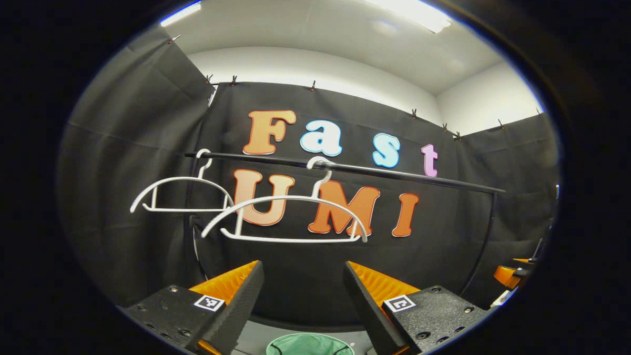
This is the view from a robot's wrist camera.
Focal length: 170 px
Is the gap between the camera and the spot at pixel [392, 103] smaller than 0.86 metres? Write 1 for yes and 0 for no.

0

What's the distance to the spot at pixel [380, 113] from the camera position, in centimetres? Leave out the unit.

100.3

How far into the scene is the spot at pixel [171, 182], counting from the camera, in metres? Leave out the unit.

0.579

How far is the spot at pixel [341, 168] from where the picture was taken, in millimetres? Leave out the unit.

343

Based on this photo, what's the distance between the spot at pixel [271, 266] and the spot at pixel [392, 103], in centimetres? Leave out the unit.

150.5

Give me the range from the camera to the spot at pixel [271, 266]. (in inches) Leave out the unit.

30.8

